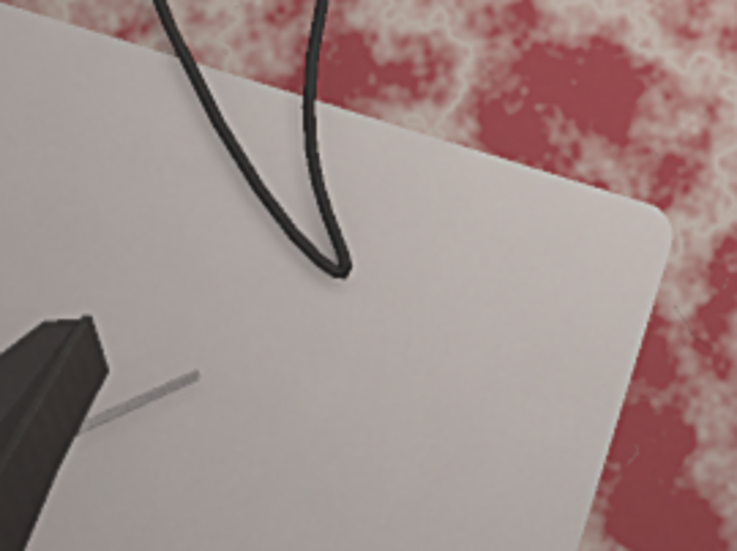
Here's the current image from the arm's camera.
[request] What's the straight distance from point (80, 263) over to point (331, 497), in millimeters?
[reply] 126 mm
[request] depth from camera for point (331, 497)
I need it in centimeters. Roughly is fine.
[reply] 38 cm
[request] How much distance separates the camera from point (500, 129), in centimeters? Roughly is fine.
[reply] 36 cm
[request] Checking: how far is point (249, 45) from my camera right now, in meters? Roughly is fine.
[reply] 0.37 m
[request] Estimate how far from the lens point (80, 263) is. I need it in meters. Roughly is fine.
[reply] 0.39 m
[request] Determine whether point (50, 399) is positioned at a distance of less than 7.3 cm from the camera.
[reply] no
